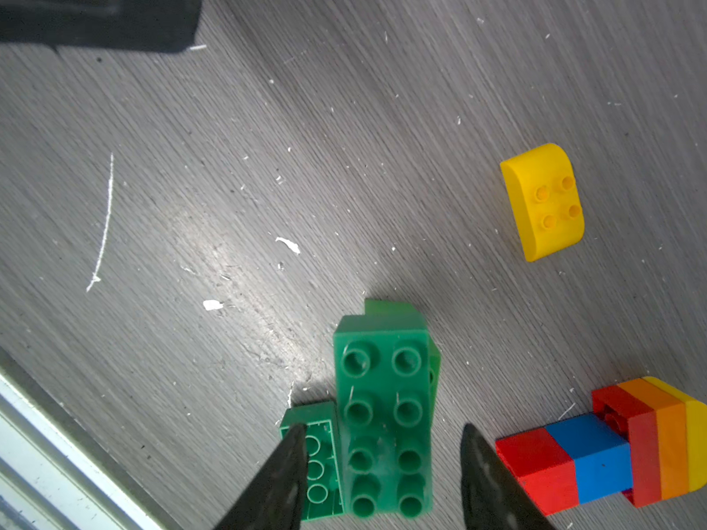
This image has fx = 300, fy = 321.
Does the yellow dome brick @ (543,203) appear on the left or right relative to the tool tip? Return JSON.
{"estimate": "right"}

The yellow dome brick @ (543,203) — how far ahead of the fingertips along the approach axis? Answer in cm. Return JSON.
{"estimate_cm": 10.8}

